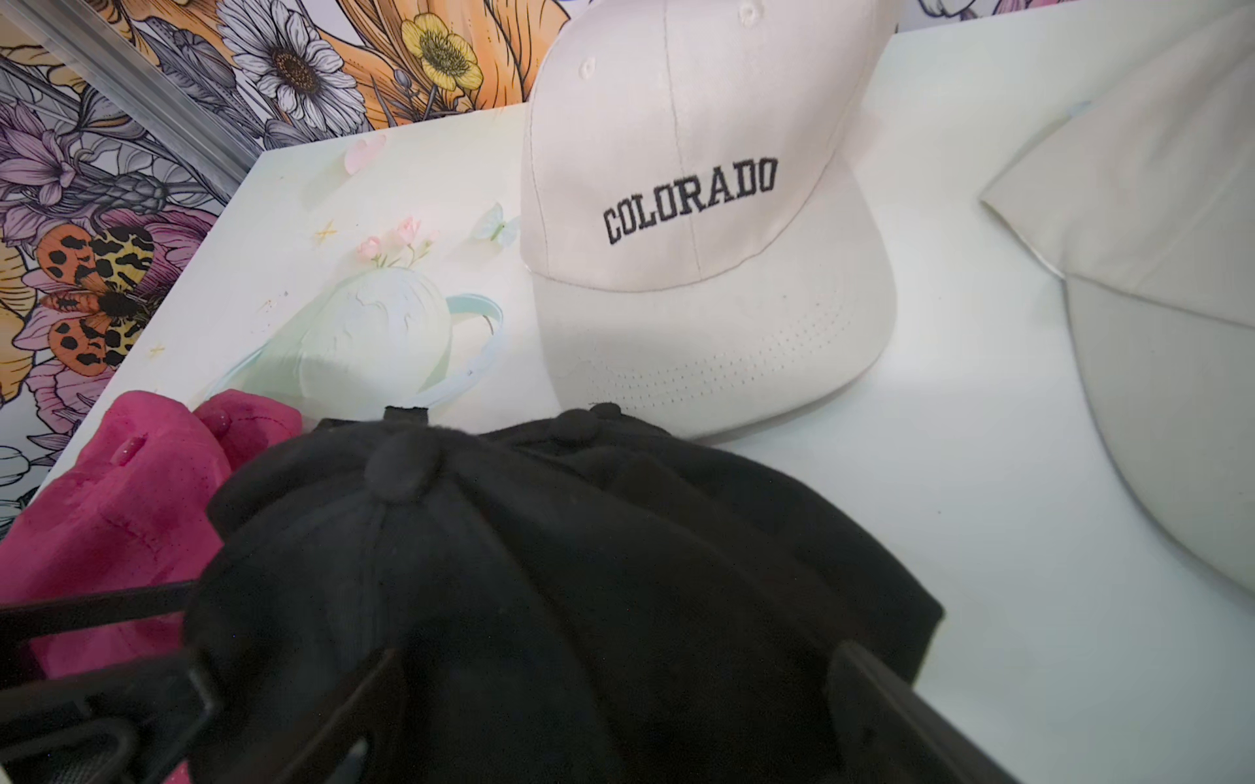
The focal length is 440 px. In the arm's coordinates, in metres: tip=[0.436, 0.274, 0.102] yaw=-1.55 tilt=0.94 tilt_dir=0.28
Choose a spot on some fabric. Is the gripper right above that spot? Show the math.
Fabric: pixel (682, 186)
Spot straight below the gripper: (695, 646)
Error right in the picture ≈ 0.017 m (measured parallel to the ground, though from here the point appears left of the landing spot)
Error up in the picture ≈ 0.171 m
Picture right, in the arm's axes = (cos(yaw), sin(yaw)) = (cos(-1.55), sin(-1.55)) = (0.021, -1.000)
Picture up, in the arm's axes = (-sin(yaw), cos(yaw)) = (1.000, 0.021)
Move = error right * picture right + error up * picture up = 0.017 * (0.021, -1.000) + 0.171 * (1.000, 0.021) = (0.171, -0.013) m
New position = tip + move = (0.436, 0.274) + (0.171, -0.013) = (0.607, 0.261) m
Distance to move = sqrt(0.171^2 + (-0.013)^2) = 0.171 m
Lined up (within 0.02 m)? 0.171 >= 0.02, so no
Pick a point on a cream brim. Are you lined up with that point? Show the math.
Cream brim: pixel (712, 355)
Spot straight below the gripper: (695, 646)
Error right in the picture ≈ 0.018 m
Error up in the picture ≈ 0.117 m
Picture right, in the arm's axes = (cos(yaw), sin(yaw)) = (cos(-1.55), sin(-1.55)) = (0.021, -1.000)
Picture up, in the arm's axes = (-sin(yaw), cos(yaw)) = (1.000, 0.021)
Move = error right * picture right + error up * picture up = 0.018 * (0.021, -1.000) + 0.117 * (1.000, 0.021) = (0.117, -0.016) m
New position = tip + move = (0.436, 0.274) + (0.117, -0.016) = (0.553, 0.258) m
Distance to move = sqrt(0.117^2 + (-0.016)^2) = 0.118 m
Lined up (within 0.02 m)? 0.118 >= 0.02, so no
